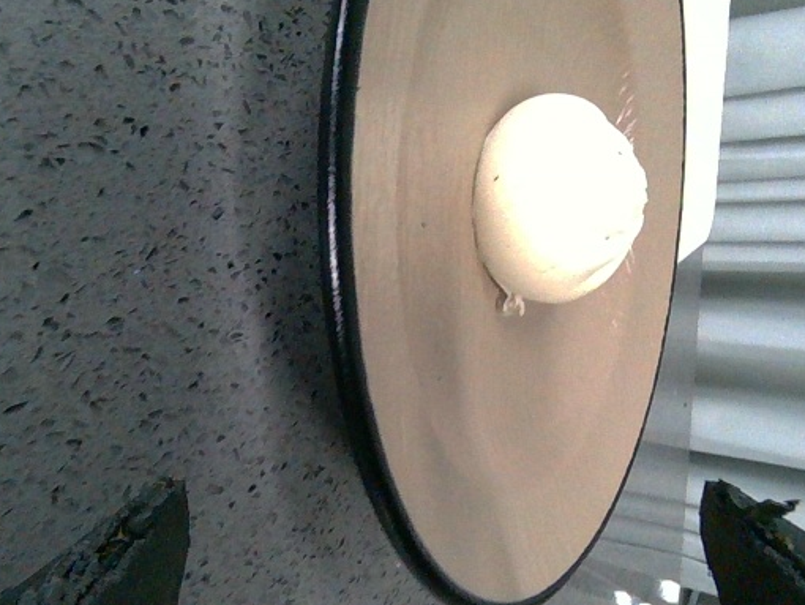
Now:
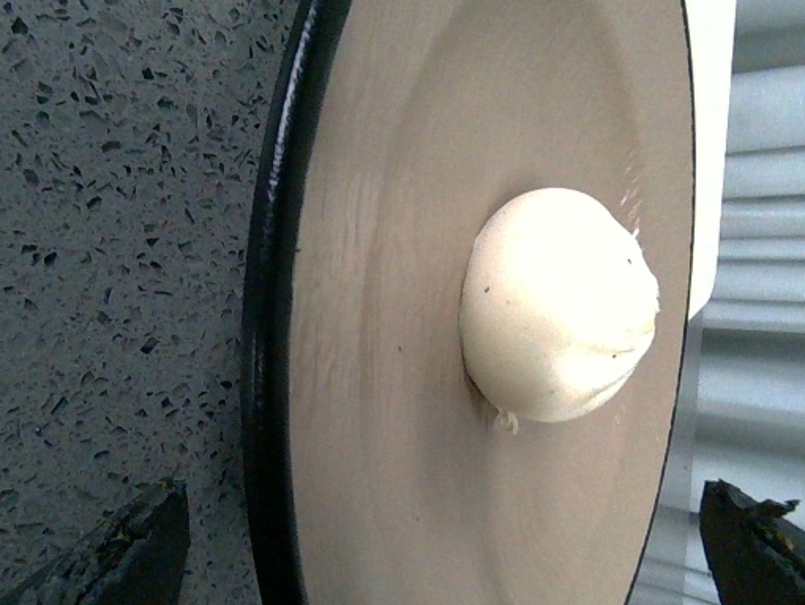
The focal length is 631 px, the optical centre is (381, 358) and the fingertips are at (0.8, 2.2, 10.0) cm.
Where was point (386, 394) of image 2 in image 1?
[411, 266]
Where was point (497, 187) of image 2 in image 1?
[505, 93]
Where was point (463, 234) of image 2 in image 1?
[474, 135]
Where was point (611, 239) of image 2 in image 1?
[603, 135]
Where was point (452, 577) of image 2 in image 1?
[466, 434]
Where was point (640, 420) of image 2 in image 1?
[634, 327]
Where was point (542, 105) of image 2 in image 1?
[542, 24]
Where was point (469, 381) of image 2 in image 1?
[481, 264]
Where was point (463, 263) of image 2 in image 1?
[474, 160]
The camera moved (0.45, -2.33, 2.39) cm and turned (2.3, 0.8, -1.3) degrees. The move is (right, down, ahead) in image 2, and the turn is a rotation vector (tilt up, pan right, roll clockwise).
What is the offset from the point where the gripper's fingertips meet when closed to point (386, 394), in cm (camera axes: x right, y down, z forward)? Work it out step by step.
In image 1: (411, 266)
Lens distortion: small
With the camera's turn undone = (411, 266) rotated by (-2.3, -0.8, 1.3) degrees = (404, 292)
Parallax in y = 292 - 394 = -102 px
Pixels from centre = 292 - 358 = -66 px
Depth = (focal length × move down - pixels from centre × move ahead) / parallax = (631 × (-2.33) - (-66) × 2.39) / (-102) = (-1470.23 - (-157.74)) / (-102) = -1312.49 / (-102) = 12.9 cm
Right of the camera = (x - centre x) × depth / focal length = (386 - 381) × 12.9 / 631 = 0.1 cm
Down from the camera = (y - centre y) × depth / focal length = (394 - 358) × 12.9 / 631 = 0.7 cm
From the fingertips = (right, down, depth) - fingertips = (0.1, 0.7, 12.9) - (0.8, 2.2, 10.0) = (-0.7, -1.5, 2.9) cm
Between the fingers? no
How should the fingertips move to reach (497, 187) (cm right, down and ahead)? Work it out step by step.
In image 1: (505, 93)
Lens distortion: small
With the camera's turn undone = (505, 93) rotated by (-2.3, -0.8, 1.3) degrees = (500, 126)
Parallax in y = 126 - 187 = -61 px
Pixels from centre = 126 - 358 = -232 px
Depth = (focal length × move down - pixels from centre × move ahead) / parallax = (631 × (-2.33) - (-232) × 2.39) / (-61) = (-1470.23 - (-554.48)) / (-61) = -915.75 / (-61) = 15.0 cm
Right of the camera = (x - centre x) × depth / focal length = (497 - 381) × 15.0 / 631 = 2.8 cm
Down from the camera = (y - centre y) × depth / focal length = (187 - 358) × 15.0 / 631 = -4.1 cm
From the fingertips = (right, down, depth) - fingertips = (2.8, -4.1, 15.0) - (0.8, 2.2, 10.0) = (2.0, -6.3, 5.0) cm
Between the fingers? no
